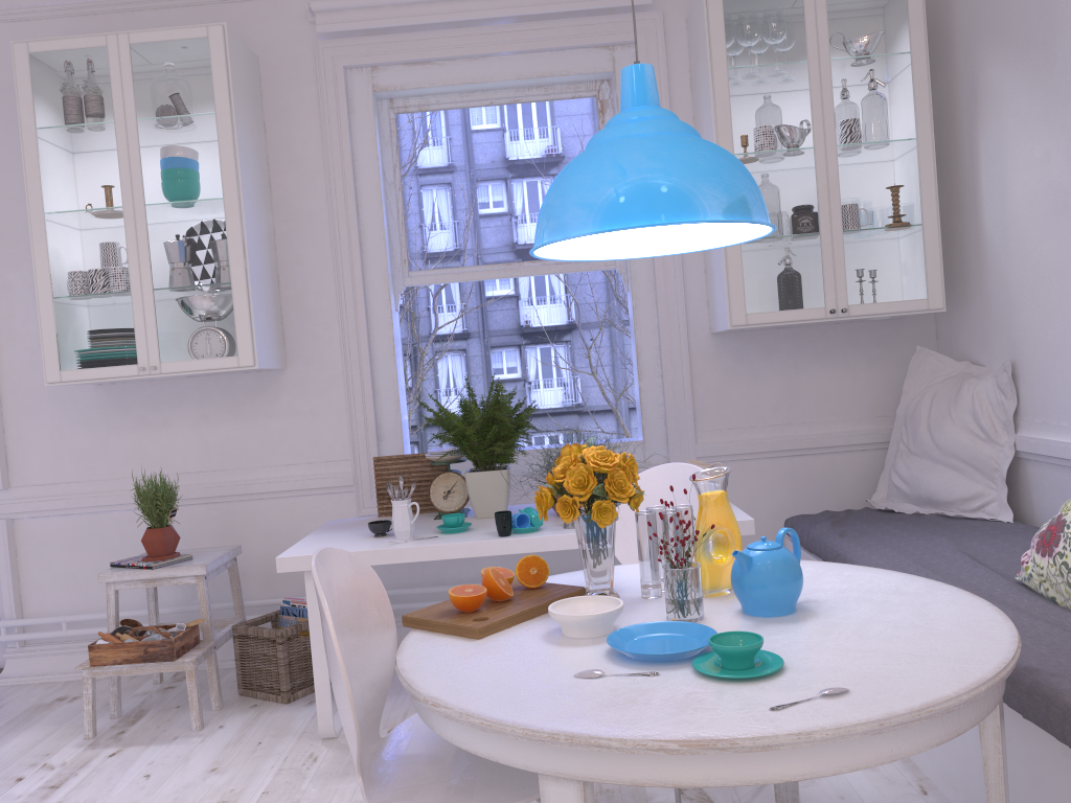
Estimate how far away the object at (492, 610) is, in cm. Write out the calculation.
Endpoints: (403, 625), (585, 593)
Actual size ≈ 39.8 cm
Apparent size = √((585 − 403)² + (625 − 593)²) = 185 px
Focal length ≈ 930 px
Distance = focal length × actual size ÷ apparent size = 930 × 39.8 ÷ 185 = 200.1 cm
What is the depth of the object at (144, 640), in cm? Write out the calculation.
Endpoints: (87, 648), (200, 639)
Actual size ≈ 40.0 cm
Apparent size = √((200 − 87)² + (648 − 639)²) = 113 px
Distance = focal length × actual size ÷ apparent size = 930 × 40.0 ÷ 113 = 329.2 cm
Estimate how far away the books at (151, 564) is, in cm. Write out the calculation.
Endpoints: (110, 565), (191, 559)
Actual size ≈ 30.9 cm
Apparent size = √((191 − 110)² + (565 − 559)²) = 81 px
Distance = focal length × actual size ÷ apparent size = 930 × 30.9 ÷ 81 = 354.8 cm
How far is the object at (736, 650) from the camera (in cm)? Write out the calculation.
Endpoints: (709, 641), (763, 641)
Actual size ≈ 8.9 cm
Apparent size = 763 − 709 = 54 px
Distance = focal length × actual size ÷ apparent size = 930 × 8.9 ÷ 54 = 153.3 cm
